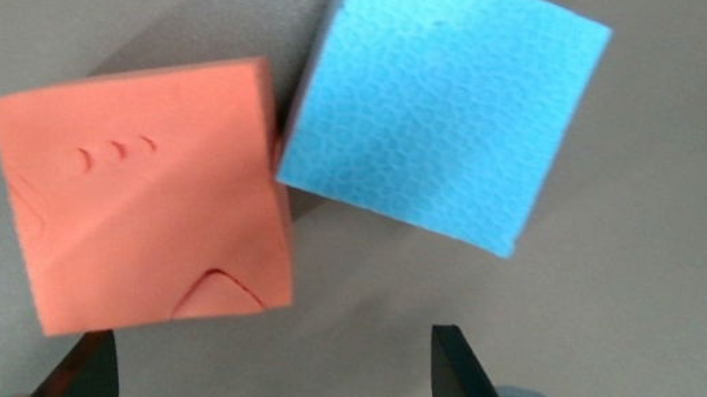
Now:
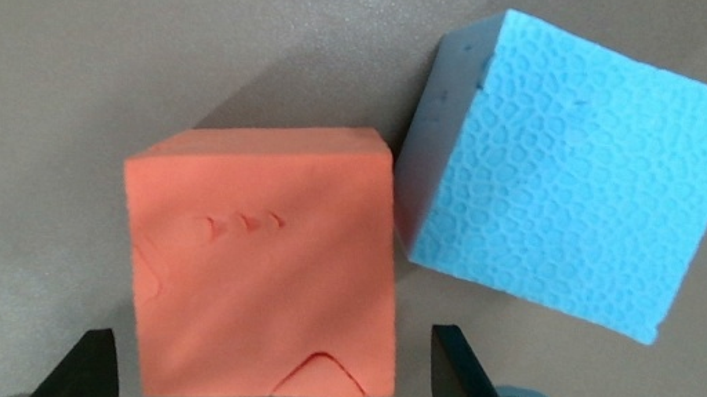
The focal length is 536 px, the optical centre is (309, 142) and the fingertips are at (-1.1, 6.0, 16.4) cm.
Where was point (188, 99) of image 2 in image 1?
[85, 43]
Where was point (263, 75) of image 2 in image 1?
[161, 13]
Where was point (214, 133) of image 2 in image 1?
[107, 75]
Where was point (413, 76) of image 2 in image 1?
[309, 11]
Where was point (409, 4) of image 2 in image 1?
out of view
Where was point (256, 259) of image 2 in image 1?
[135, 185]
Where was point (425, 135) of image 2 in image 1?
[308, 65]
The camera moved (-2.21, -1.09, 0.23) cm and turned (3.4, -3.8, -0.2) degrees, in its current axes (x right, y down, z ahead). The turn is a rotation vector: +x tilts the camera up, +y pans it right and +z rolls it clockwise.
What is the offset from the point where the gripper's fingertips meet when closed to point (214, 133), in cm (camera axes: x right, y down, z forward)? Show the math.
In image 1: (107, 75)
Lens distortion: small
Without the rotation = (107, 75) rotated by (-3.4, 3.8, 0.2) degrees = (148, 108)
Shift in x = 148 - 214 = -66 px
Pixels from centre = 148 - 309 = -161 px
Depth = (focal length × move right - pixels from centre × move ahead) / shift = (536 × (-2.21) - (-161) × 0.23) / (-66) = (-1184.56 - (-37.03)) / (-66) = -1147.53 / (-66) = 17.4 cm
Right of the camera = (x - centre x) × depth / focal length = (214 - 309) × 17.4 / 536 = -3.1 cm
Down from the camera = (y - centre y) × depth / focal length = (133 - 142) × 17.4 / 536 = -0.3 cm
From the fingertips = (right, down, depth) - fingertips = (-3.1, -0.3, 17.4) - (-1.1, 6.0, 16.4) = (-2.0, -6.3, 1.0) cm
Between the fingers? no
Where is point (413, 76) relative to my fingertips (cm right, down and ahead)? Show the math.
In image 1: (309, 11)
Lens distortion: small
Without the rotation = (309, 11) rotated by (-3.4, 3.8, 0.2) degrees = (345, 44)
Shift in x = 345 - 413 = -68 px
Pixels from centre = 345 - 309 = 36 px
Depth = (focal length × move right - pixels from centre × move ahead) / shift = (536 × (-2.21) - 36 × 0.23) / (-68) = (-1184.56 - 8.28) / (-68) = -1192.84 / (-68) = 17.5 cm
Right of the camera = (x - centre x) × depth / focal length = (413 - 309) × 17.5 / 536 = 3.4 cm
Down from the camera = (y - centre y) × depth / focal length = (76 - 142) × 17.5 / 536 = -2.2 cm
From the fingertips = (right, down, depth) - fingertips = (3.4, -2.2, 17.5) - (-1.1, 6.0, 16.4) = (4.5, -8.2, 1.1) cm
Between the fingers? no
